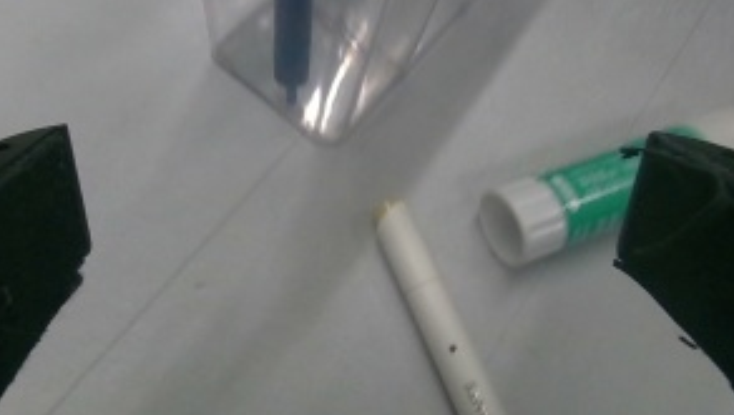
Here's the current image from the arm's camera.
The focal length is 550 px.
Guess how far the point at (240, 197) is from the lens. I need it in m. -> About 0.177 m from the camera.
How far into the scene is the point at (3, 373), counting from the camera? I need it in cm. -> 6.6 cm or so.
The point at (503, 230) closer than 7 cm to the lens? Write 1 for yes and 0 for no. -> 0
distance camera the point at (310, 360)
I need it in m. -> Roughly 0.164 m.
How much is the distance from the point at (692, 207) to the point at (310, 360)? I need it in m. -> My estimate is 0.115 m.
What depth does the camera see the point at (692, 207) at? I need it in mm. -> Roughly 78 mm.
